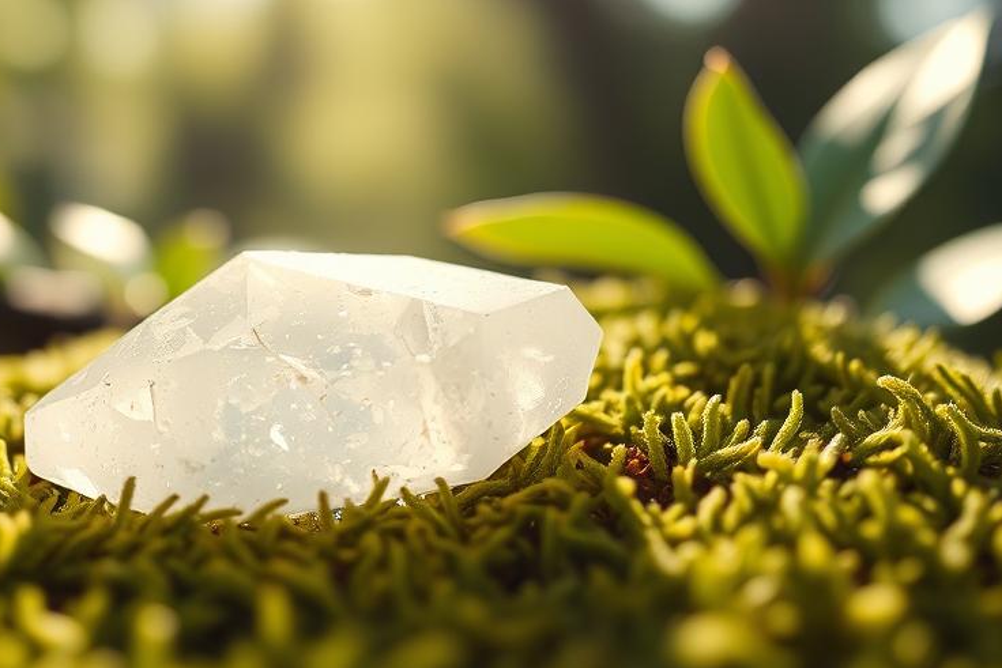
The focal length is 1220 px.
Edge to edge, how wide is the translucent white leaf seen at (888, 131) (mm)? 15 millimetres
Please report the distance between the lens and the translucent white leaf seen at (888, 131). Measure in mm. 154 millimetres
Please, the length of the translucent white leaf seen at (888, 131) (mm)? 36 millimetres
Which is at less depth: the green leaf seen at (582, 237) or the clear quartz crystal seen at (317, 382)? the clear quartz crystal
